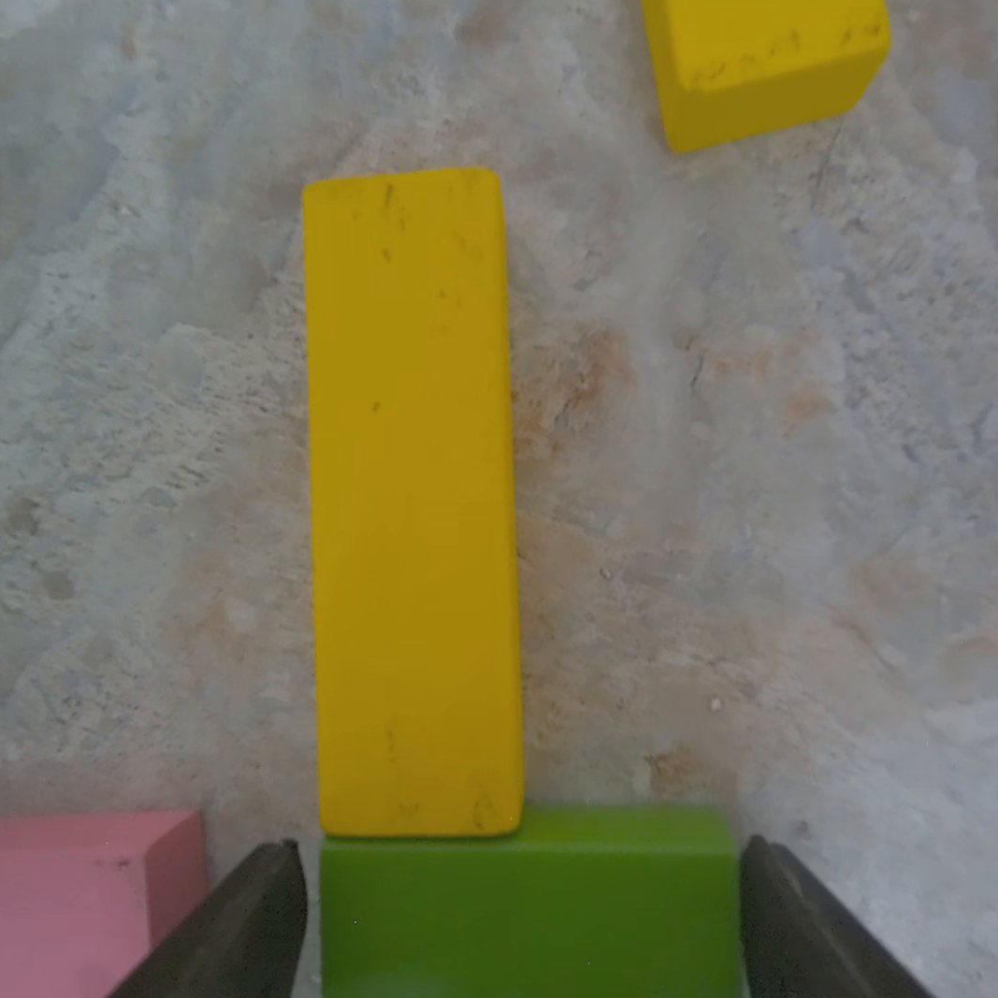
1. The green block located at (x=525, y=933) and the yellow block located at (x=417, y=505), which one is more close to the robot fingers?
the green block
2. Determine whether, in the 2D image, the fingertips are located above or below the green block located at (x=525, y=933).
above
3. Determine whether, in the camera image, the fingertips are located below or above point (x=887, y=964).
above
